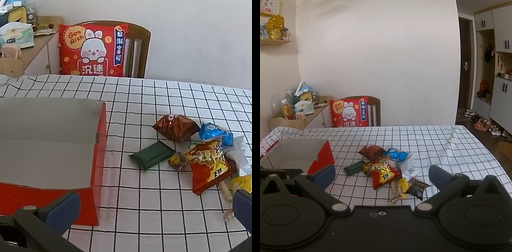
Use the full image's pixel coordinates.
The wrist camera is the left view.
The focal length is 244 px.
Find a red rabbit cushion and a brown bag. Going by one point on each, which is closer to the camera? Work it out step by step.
Red rabbit cushion: pixel (93, 51), depth ≈ 113.5 cm
Brown bag: pixel (176, 127), depth ≈ 53.0 cm
Depths: 53.0 < 113.5
Closer to the camera: brown bag
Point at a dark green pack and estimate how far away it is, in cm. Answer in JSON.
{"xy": [152, 155], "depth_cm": 49.9}
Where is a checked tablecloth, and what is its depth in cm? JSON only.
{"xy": [209, 93], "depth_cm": 74.8}
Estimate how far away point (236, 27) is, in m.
1.271
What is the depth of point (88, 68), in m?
1.165
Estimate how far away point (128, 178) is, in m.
0.459
